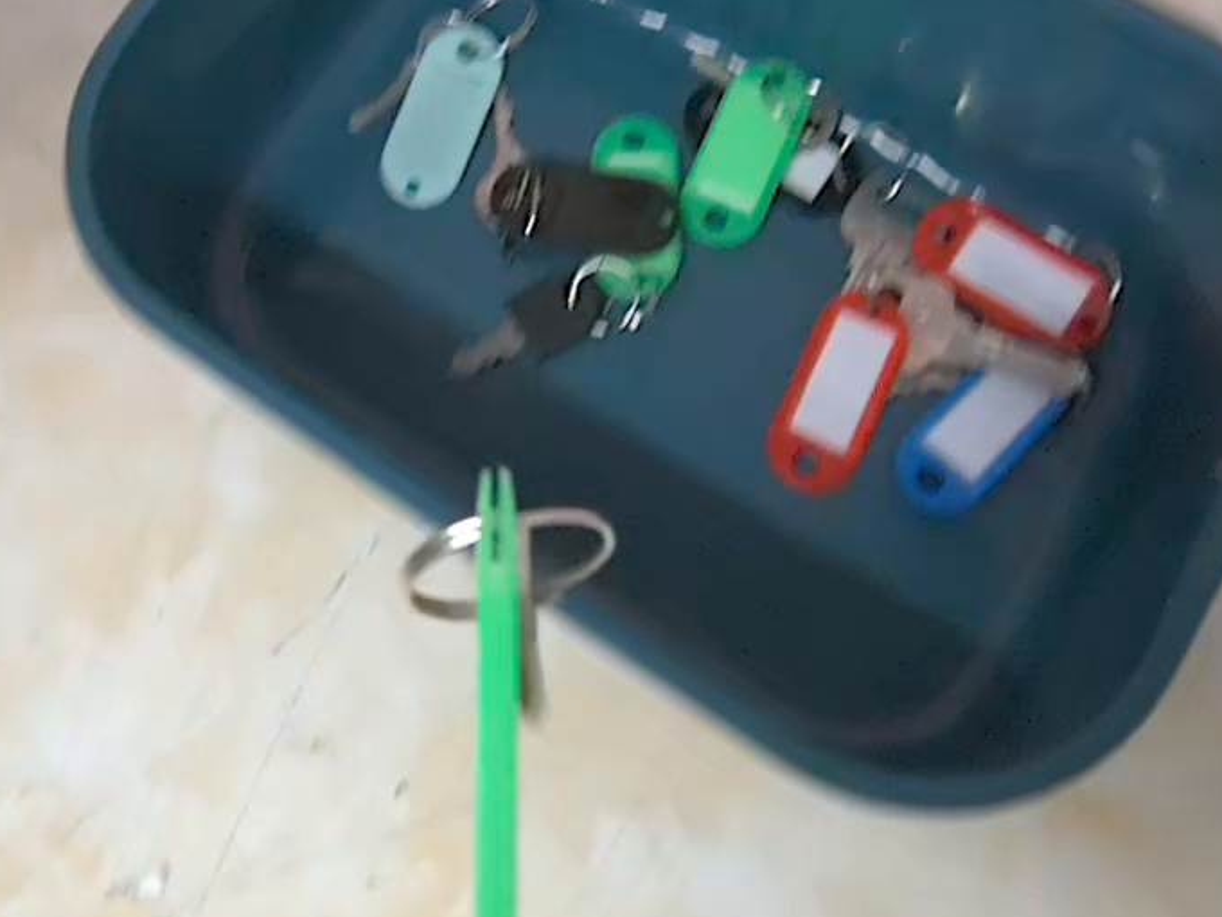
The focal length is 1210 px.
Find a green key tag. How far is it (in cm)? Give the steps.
Location: (748, 142)
Opposite edges: (702, 243), (788, 63)
Apparent span = √((788 − 702)² + (243 − 63)²) = 199 px
Real span ≈ 5.0 cm
Depth = focal length × real span / apparent span = 1210 × 5.0 / 199 = 30.4 cm
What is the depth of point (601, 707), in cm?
28.3
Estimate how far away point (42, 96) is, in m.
0.346
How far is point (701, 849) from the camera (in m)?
0.272
